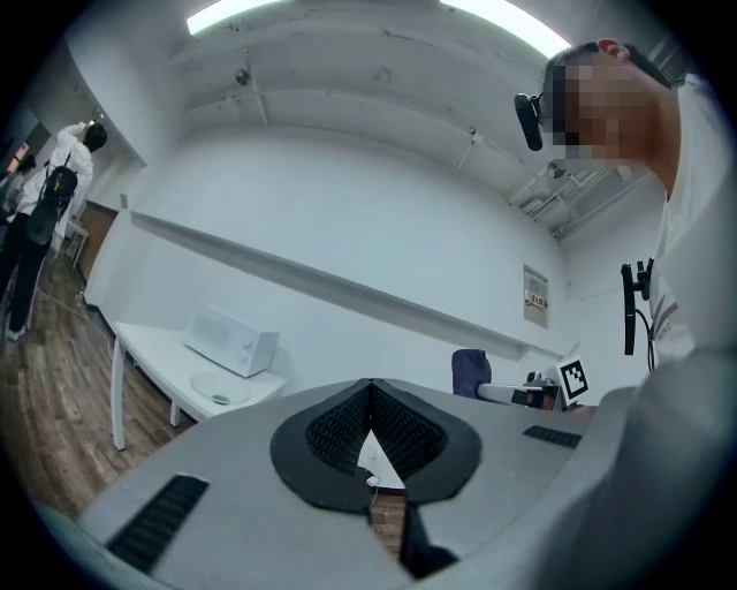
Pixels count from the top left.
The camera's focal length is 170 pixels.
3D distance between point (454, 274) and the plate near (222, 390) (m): 1.50
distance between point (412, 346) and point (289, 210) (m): 1.39
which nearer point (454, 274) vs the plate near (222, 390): plate near (222, 390)
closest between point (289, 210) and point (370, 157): point (289, 210)
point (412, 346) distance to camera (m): 1.21
